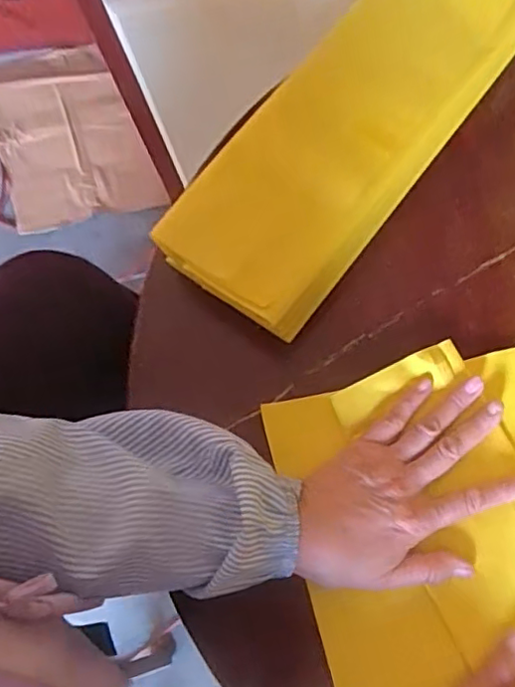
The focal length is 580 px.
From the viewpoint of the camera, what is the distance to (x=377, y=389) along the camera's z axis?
1.392 ft

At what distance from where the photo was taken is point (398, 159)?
0.471 meters

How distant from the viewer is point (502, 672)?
321 millimetres

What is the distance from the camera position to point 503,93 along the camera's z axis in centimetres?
54.8

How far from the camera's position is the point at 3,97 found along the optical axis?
1.269 m

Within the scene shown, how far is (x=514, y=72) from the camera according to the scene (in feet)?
1.834

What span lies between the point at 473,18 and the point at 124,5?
1.056 feet

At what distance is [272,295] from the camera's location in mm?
440

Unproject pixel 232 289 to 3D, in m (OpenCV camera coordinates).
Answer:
(-0.011, -0.030, 0.447)

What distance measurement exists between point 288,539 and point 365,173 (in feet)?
0.911

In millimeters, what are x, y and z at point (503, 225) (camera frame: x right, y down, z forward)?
(209, -92, 487)

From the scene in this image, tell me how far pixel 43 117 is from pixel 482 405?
1.068 metres

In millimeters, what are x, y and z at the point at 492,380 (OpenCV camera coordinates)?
(181, 30, 420)

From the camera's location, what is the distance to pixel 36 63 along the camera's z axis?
1.313 m

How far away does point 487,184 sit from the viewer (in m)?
0.507
